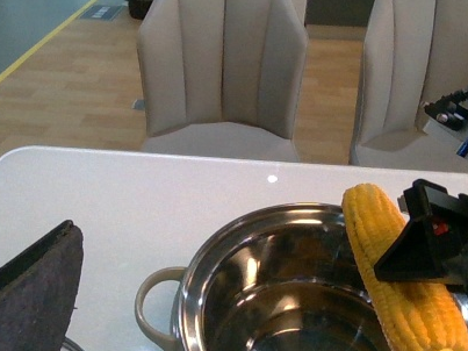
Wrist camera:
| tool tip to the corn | 0.211 m |
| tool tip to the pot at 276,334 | 0.372 m |
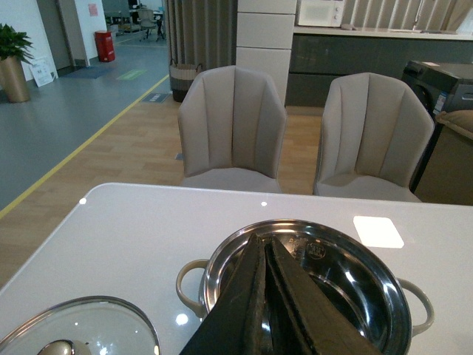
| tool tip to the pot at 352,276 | 0.361 m |
